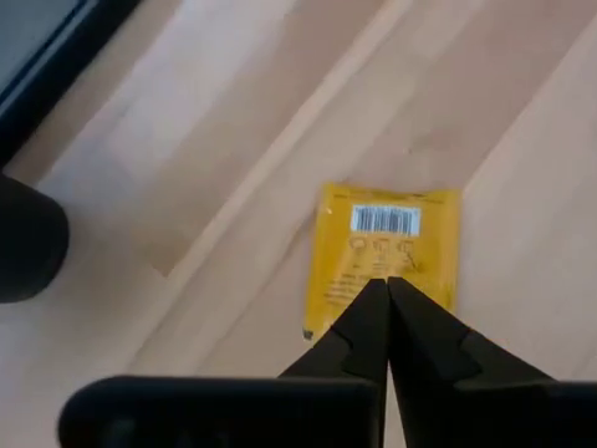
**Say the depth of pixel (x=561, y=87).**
7.1 inches.

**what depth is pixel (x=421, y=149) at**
7.6 inches.

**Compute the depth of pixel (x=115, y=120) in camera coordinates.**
10.1 inches.

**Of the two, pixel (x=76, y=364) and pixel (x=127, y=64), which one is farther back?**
Pixel (x=127, y=64).

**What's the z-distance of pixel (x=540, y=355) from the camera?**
6.2 inches.

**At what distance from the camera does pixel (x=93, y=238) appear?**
9.4 inches.

